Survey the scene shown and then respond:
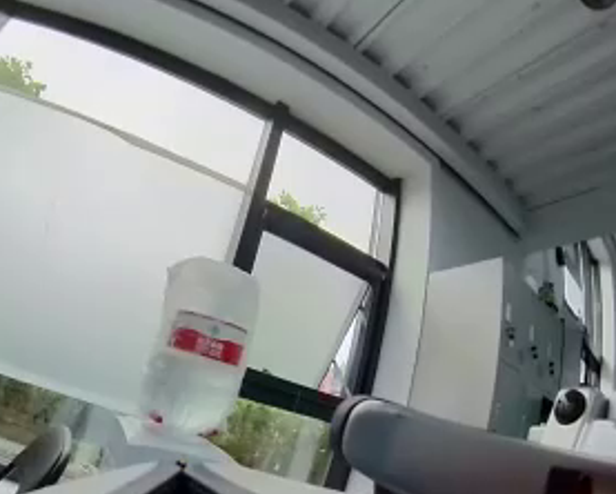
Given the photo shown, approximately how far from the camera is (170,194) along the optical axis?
1416 millimetres

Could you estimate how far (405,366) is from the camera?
1.630 metres

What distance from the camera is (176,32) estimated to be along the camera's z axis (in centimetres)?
146.9

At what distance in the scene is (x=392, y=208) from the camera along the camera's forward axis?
218.6 cm

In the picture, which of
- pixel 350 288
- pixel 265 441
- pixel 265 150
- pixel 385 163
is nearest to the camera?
pixel 265 441

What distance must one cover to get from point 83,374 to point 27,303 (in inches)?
14.16

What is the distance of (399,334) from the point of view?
1.758 m

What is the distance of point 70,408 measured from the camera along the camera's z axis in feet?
3.177

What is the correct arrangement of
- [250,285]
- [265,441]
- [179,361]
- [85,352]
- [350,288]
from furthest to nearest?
[350,288] → [265,441] → [85,352] → [250,285] → [179,361]

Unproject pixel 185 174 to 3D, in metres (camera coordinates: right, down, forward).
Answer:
(-0.541, -0.348, 1.487)

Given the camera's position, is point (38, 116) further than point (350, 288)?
No

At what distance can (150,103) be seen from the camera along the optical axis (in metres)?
1.493

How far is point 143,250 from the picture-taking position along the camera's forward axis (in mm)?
1280

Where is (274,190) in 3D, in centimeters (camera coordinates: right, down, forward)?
(-16.4, -29.5, 178.3)

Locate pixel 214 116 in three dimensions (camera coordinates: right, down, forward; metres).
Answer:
(-0.447, -0.690, 1.693)

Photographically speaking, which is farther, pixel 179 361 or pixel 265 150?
pixel 265 150

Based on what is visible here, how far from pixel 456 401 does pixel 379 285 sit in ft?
2.500

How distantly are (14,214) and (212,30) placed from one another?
1.238 m

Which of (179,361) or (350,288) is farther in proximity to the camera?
(350,288)

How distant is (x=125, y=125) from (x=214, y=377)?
126.8 cm

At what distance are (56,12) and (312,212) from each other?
1741 millimetres

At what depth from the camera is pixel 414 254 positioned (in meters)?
1.928

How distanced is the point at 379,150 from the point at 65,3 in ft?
6.153
